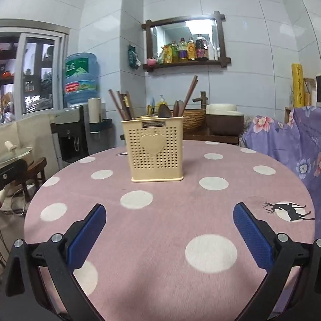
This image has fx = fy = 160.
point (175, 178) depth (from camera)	391 mm
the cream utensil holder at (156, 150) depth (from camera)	365 mm
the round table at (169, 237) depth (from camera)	217 mm
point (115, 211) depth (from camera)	286 mm
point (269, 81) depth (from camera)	971 mm
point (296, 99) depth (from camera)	773 mm
